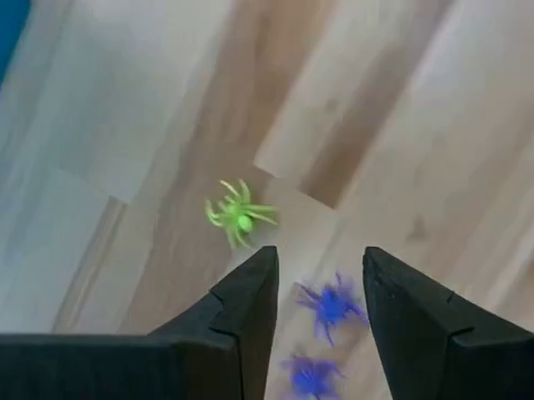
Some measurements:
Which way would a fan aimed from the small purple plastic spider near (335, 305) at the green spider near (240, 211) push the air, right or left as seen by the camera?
Left.
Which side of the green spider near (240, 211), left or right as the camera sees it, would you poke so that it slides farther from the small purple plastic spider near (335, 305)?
Right.
